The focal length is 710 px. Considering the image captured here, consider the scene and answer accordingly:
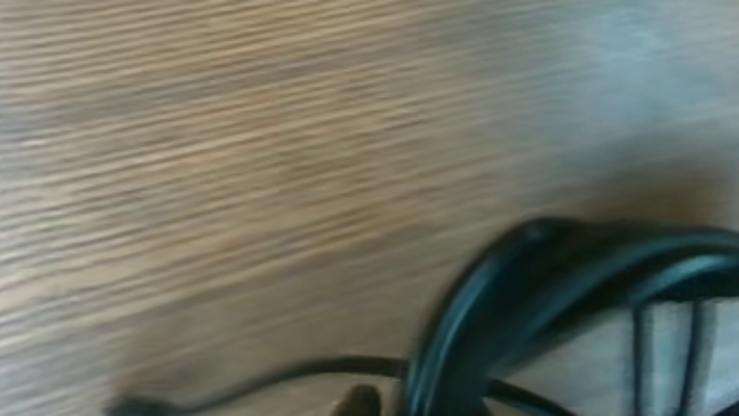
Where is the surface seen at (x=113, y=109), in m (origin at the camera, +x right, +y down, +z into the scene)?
(-0.065, -0.026, 0.185)

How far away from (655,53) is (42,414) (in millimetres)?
216

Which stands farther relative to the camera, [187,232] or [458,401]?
[187,232]

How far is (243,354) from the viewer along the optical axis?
0.677ft

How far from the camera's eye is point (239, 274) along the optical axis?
0.664 feet

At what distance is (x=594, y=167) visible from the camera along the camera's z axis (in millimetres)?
232

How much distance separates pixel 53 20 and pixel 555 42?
145 millimetres

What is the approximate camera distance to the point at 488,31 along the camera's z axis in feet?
0.697

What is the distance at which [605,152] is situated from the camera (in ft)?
0.761

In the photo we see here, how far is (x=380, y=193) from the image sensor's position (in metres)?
0.211

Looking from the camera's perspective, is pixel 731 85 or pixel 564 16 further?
pixel 731 85

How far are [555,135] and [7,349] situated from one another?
0.554 ft

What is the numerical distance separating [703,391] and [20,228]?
236 mm

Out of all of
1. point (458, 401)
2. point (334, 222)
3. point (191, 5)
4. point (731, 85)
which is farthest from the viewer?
point (731, 85)

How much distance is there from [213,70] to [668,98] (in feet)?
0.501

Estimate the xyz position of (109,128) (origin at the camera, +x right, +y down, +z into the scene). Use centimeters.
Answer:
(-6.7, -2.1, 18.6)

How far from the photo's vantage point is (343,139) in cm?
20.5

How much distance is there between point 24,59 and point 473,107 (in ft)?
0.404

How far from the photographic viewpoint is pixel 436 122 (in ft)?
0.696

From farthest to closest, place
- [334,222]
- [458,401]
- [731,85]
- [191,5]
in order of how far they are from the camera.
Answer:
[731,85] > [334,222] > [191,5] > [458,401]

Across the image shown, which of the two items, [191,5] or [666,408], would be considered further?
[666,408]

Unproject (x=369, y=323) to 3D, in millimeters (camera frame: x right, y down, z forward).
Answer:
(1, 35, 217)

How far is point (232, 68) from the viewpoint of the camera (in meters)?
0.192
